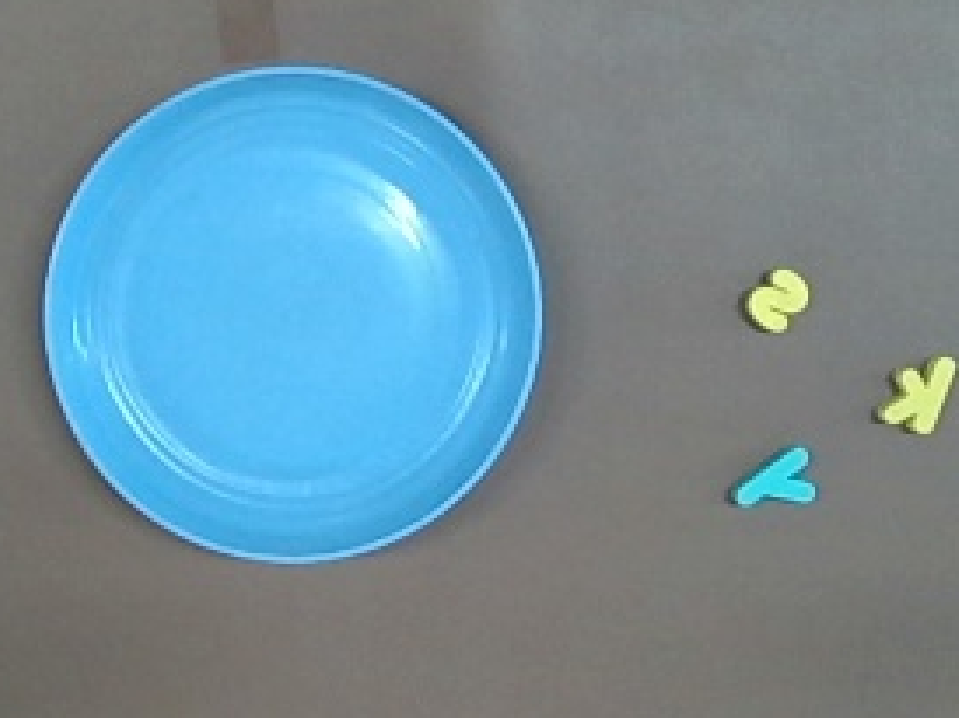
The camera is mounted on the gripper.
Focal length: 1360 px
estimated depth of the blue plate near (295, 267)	555 mm
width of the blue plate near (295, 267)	197 mm
